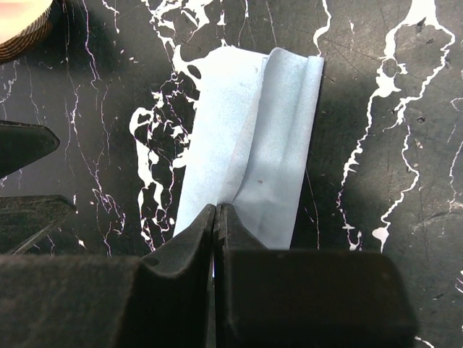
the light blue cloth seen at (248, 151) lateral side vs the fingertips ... right
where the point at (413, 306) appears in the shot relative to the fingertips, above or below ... below
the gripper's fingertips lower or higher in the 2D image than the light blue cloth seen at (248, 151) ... lower
